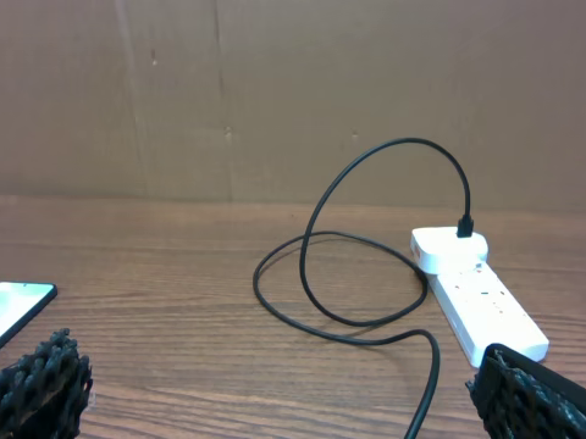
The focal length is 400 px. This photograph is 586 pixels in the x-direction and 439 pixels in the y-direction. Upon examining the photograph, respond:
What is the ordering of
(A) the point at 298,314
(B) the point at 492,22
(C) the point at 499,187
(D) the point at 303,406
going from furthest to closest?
(C) the point at 499,187, (B) the point at 492,22, (A) the point at 298,314, (D) the point at 303,406

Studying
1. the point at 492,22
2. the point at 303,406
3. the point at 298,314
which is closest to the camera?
the point at 303,406

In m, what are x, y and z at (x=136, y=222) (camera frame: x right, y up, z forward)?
(-0.233, -0.004, 0.585)

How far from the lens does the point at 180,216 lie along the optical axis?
59.9 cm

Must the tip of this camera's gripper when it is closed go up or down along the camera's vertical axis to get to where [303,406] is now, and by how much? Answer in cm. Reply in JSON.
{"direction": "down", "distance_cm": 10.5}

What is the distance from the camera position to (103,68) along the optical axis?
58.6 centimetres

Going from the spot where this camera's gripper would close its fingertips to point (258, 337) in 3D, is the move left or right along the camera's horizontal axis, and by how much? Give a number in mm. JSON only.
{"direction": "left", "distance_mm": 31}

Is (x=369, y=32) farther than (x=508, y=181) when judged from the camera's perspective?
No

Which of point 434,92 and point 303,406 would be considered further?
point 434,92

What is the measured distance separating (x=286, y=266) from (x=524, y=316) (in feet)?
0.80

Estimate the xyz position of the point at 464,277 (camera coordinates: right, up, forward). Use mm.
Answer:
(170, -57, 394)

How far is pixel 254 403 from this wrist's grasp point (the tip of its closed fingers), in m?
0.23

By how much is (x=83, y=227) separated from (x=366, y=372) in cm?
45.6

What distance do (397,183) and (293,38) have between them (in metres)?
0.26

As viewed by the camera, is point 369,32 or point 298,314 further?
point 369,32

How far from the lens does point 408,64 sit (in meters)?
0.53

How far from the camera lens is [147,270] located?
467 mm

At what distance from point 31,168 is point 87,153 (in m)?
0.12

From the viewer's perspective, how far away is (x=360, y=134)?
22.82 inches

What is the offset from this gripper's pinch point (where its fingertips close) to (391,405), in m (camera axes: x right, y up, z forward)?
(0.074, -0.104, 0.200)

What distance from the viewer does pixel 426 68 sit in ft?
1.74

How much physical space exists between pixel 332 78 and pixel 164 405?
0.45m

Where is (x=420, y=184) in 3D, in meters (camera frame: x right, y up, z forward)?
(0.193, 0.053, 0.601)

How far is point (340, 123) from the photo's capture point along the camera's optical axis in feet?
1.89

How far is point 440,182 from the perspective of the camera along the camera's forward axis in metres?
0.60

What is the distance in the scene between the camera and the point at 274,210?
609 mm

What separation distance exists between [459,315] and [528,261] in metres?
0.18
